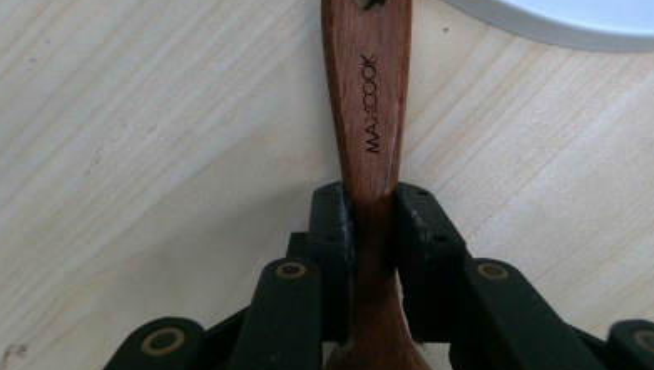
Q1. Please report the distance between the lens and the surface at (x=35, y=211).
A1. 113 millimeters

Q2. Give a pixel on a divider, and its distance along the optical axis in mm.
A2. I can't spot any divider.

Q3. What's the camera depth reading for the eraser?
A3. This image doesn't seem to have an eraser in it.

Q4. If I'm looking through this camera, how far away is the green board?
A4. This photo doesn't show any green board.

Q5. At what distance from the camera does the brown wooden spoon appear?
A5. 84 millimeters

